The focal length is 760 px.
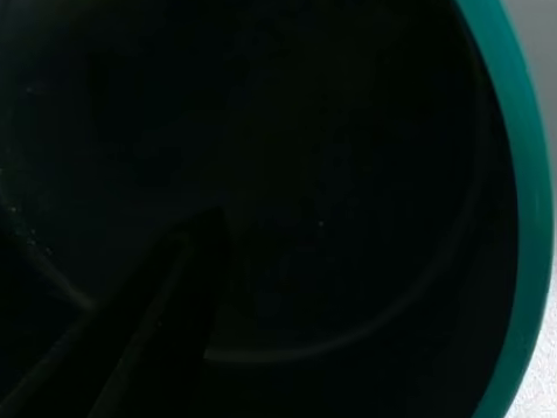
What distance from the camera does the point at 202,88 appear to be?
0.150m

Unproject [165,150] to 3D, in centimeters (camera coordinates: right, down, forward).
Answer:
(-2.1, -1.1, 15.6)

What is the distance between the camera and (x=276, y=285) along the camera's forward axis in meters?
0.156

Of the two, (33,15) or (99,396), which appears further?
(33,15)

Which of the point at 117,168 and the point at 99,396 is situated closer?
the point at 99,396

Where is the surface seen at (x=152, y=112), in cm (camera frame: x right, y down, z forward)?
(-2.3, -1.8, 15.4)

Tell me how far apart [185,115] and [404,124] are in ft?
0.137

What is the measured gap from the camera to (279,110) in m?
0.148

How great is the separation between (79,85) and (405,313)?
7.5cm

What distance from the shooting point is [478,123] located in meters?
0.137

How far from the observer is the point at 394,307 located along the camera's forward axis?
153 millimetres

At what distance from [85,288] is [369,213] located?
56 mm

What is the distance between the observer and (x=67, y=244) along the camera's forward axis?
0.155m

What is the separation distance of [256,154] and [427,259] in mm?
39

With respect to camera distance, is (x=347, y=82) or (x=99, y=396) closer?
(x=99, y=396)

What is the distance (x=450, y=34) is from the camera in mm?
133

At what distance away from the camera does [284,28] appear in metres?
0.142

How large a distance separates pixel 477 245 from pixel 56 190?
0.081m

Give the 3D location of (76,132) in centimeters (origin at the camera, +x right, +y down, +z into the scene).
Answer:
(-3.7, -1.4, 15.9)

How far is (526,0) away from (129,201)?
3.35 inches

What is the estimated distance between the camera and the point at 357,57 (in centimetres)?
14.0
